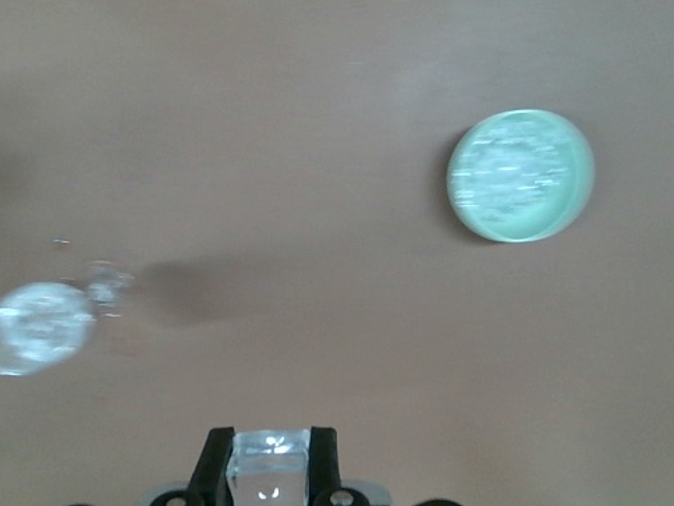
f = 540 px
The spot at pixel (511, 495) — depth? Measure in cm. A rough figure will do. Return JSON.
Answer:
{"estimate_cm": 69}
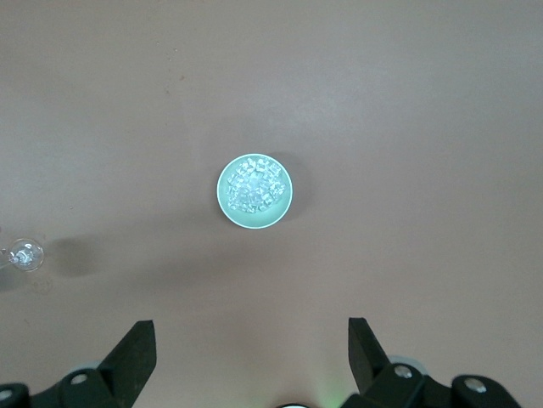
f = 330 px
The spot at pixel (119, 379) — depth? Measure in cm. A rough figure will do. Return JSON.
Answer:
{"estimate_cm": 11}
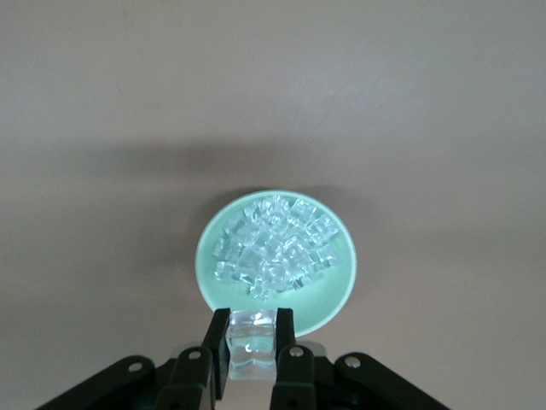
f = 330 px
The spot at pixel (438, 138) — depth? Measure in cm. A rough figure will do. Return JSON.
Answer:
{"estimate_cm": 31}
